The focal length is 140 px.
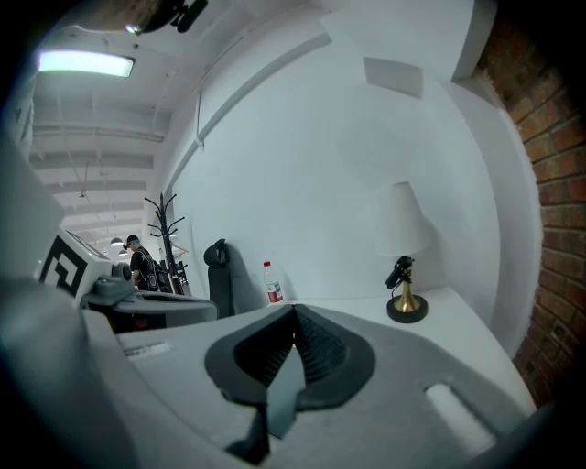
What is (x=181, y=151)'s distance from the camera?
1224mm

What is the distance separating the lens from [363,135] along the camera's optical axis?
1.447 ft

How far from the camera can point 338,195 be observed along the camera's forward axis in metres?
0.53

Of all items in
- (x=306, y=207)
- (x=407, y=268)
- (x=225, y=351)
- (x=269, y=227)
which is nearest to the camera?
(x=225, y=351)

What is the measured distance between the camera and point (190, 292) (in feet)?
4.99

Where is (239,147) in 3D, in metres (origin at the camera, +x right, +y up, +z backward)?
(-0.355, 0.569, -0.789)

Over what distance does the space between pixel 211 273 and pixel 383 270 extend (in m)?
1.09

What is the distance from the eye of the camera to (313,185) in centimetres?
57.3

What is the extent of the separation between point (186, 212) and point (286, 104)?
145.3cm

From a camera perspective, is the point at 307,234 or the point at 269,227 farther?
the point at 269,227

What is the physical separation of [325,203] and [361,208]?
0.14m

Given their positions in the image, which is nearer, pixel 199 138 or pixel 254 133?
pixel 254 133

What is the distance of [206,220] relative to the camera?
1.06m

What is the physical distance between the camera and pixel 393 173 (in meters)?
0.41

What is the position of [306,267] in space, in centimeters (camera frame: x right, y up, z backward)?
(6.0, -15.7, -62.8)

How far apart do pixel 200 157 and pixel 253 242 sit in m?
1.06

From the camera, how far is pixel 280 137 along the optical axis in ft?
2.07

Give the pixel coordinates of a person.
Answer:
[137, 258]
